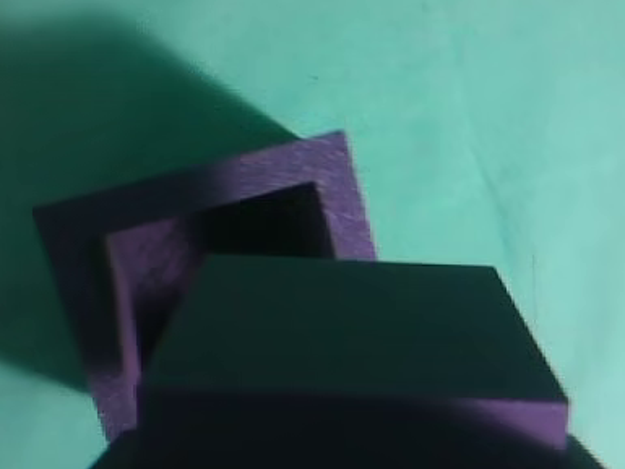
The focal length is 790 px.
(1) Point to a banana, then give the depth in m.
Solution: I don't see any banana in this image.
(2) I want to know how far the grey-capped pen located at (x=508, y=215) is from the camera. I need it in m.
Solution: This image doesn't seem to have a grey-capped pen in it.
(3) Give the pixel coordinates of any box.
Solution: (x=77, y=252)
(4) Find the cube block and give the pixel.
Solution: (x=353, y=442)
